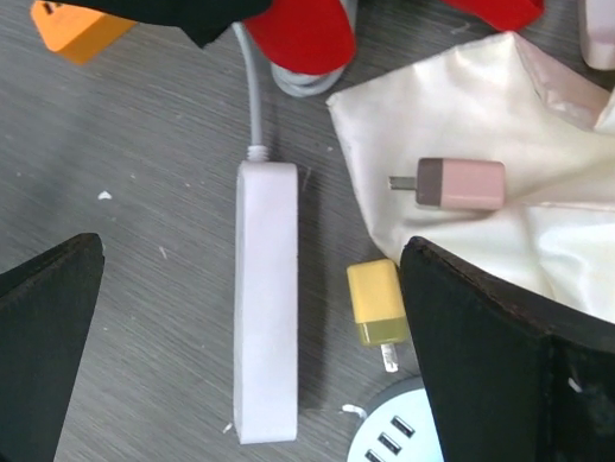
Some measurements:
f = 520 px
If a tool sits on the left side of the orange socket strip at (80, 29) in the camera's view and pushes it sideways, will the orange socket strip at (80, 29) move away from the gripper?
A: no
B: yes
A
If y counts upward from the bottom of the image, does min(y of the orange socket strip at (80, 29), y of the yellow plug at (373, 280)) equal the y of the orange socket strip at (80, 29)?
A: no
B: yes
A
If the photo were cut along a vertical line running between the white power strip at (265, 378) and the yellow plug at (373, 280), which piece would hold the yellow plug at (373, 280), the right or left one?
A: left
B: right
B
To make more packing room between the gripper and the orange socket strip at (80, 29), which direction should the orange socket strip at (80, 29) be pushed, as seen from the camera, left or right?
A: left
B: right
A
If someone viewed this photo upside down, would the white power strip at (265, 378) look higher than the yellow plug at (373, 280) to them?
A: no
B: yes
B
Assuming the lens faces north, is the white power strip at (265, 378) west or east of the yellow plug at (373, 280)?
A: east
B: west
B
